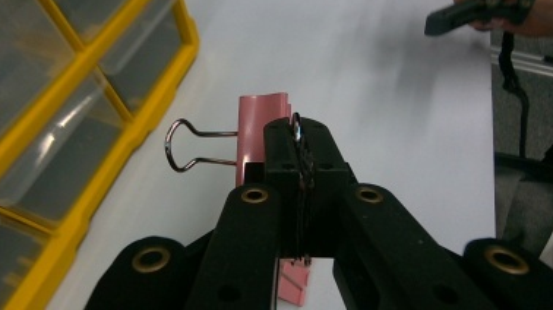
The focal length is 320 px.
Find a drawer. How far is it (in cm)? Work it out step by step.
Pixel: (38, 189)
Edge pixels: (19, 214), (109, 103)
Size in pixels = √((109 − 19)² + (214 − 103)²) = 143 px
Actual size ≈ 11.0 cm
Distance from the camera = focal length × actual size / size in pixels = 320 × 11.0 / 143 = 24.6 cm
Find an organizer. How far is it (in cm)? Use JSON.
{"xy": [76, 40], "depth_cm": 23.4}
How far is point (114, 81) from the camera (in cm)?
28.3
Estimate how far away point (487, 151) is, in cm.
32.0
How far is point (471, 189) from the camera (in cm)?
29.8
